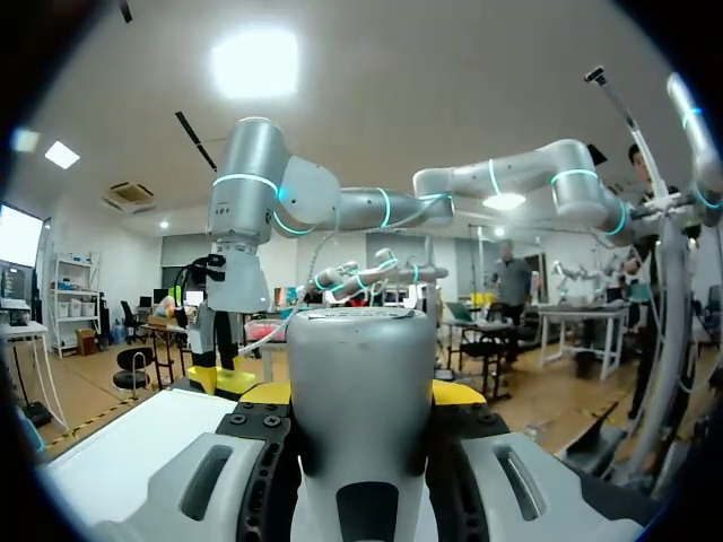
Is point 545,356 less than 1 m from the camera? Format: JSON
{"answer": false}
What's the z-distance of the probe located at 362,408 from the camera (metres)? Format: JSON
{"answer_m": 0.06}
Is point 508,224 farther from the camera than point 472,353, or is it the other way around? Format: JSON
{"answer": "point 508,224"}
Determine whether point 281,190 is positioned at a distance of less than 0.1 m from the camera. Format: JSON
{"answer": false}
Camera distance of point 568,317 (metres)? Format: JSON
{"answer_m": 2.28}
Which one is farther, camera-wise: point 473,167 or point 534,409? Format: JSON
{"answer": "point 534,409"}
